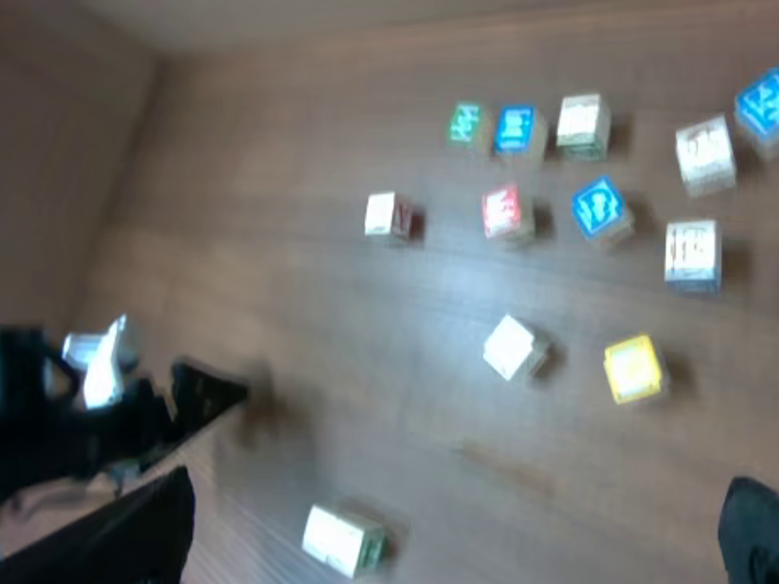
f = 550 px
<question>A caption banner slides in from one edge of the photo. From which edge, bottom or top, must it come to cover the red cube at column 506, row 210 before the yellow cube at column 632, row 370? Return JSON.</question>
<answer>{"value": "top"}</answer>
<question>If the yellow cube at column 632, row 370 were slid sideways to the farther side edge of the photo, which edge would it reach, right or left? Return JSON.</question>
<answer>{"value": "left"}</answer>
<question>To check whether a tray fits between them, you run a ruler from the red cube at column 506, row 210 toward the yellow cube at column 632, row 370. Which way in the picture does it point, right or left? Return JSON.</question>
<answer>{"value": "right"}</answer>
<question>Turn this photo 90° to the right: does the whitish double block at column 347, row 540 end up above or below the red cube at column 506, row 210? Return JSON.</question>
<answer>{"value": "above"}</answer>
